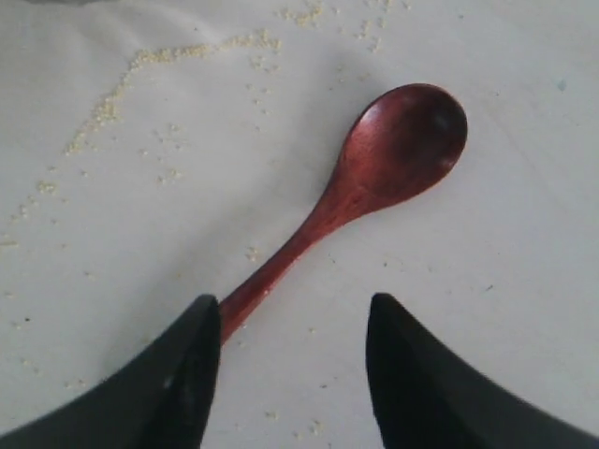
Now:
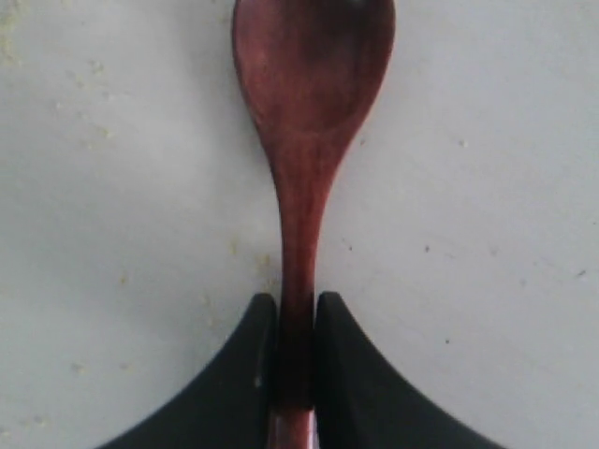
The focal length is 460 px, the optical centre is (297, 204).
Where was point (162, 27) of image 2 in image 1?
[214, 98]
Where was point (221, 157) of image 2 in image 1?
[246, 185]
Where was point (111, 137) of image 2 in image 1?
[174, 167]
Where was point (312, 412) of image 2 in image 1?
moved
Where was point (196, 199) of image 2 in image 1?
[227, 212]
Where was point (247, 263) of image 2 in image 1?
[258, 258]
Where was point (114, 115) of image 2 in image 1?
[177, 153]
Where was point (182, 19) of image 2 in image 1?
[228, 94]
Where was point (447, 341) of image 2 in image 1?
hidden
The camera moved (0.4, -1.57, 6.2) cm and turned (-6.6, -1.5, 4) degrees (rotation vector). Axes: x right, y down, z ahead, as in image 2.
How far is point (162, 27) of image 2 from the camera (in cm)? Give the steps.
Match in image 1: (214, 98)
Lens distortion: small
With the camera's turn undone = (214, 98) rotated by (6.6, 1.5, -4) degrees = (215, 47)
Parallax in x = 215 − 162 = 53 px
Pixels from centre = 215 − 297 = -82 px
Depth = (focal length × move right − pixels from centre × move ahead) ÷ parallax = (460 × 0.4 − (-82) × 6.2) ÷ 53 = (184 − (-508.4)) ÷ 53 = 692.4 ÷ 53 = 13.1 cm
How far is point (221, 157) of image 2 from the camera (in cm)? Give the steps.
Match in image 1: (246, 185)
Lens distortion: small
With the camera's turn undone = (246, 185) rotated by (6.6, 1.5, -4) degrees = (255, 135)
Parallax in x = 255 − 221 = 34 px
Pixels from centre = 255 − 297 = -42 px
Depth = (focal length × move right − pixels from centre × move ahead) ÷ parallax = (460 × 0.4 − (-42) × 6.2) ÷ 34 = (184 − (-260.4)) ÷ 34 = 444.4 ÷ 34 = 13.1 cm
